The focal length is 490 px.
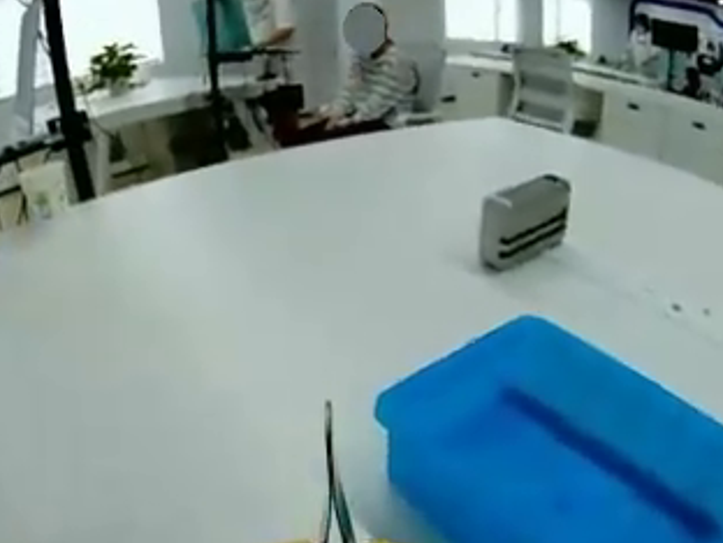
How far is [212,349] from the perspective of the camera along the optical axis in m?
0.328

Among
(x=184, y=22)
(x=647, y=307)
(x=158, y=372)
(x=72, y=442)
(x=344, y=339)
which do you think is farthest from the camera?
(x=184, y=22)

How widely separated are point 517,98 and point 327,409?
2.914 m

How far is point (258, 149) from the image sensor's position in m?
2.275

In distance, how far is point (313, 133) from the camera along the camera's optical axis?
218.0cm

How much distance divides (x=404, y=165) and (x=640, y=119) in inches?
82.62

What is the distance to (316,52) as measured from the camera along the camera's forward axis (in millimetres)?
4224

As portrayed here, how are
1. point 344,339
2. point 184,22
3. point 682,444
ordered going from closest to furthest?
point 682,444, point 344,339, point 184,22

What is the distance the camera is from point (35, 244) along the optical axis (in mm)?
513

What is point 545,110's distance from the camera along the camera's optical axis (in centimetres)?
262.4

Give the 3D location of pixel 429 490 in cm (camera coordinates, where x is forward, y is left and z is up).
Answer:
(19.6, -3.1, -9.4)

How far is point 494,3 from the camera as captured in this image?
17.373 ft

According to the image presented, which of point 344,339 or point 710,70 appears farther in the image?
point 710,70

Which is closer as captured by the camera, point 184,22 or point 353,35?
point 353,35

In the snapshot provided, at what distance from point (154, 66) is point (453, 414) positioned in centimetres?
425.6

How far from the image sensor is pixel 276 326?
352mm

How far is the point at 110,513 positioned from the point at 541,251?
1.349 feet

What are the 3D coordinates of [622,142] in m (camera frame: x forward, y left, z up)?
(2.288, -1.388, 0.701)

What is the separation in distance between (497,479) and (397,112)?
204.5 centimetres

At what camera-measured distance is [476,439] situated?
9.78 inches

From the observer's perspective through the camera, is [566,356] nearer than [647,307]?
Yes

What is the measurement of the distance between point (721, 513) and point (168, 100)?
2132mm

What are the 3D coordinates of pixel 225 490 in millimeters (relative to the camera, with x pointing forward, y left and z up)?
(221, 67, -109)
